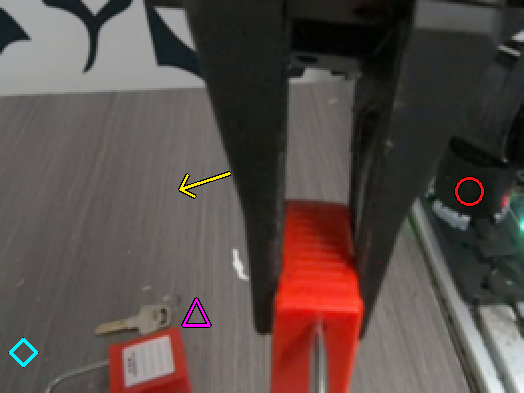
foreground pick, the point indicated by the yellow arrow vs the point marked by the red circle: the point marked by the red circle
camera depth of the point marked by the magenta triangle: 35.0 cm
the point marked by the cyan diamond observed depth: 33.6 cm
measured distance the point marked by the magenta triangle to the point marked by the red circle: 23.6 cm
